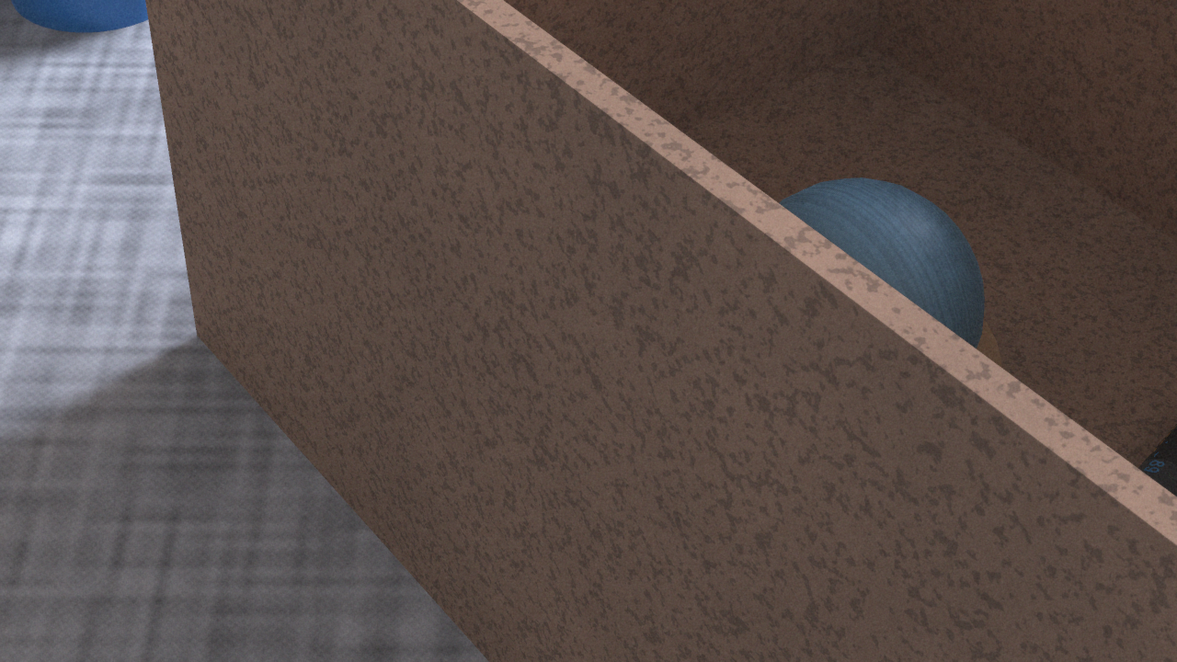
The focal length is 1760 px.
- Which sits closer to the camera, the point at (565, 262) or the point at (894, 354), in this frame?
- The point at (894, 354)
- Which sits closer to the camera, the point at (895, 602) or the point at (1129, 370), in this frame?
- The point at (895, 602)
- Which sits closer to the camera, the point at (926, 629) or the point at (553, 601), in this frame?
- The point at (926, 629)
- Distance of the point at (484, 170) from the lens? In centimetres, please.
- 31.1 cm
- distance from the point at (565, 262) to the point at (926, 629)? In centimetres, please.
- 8.8 cm
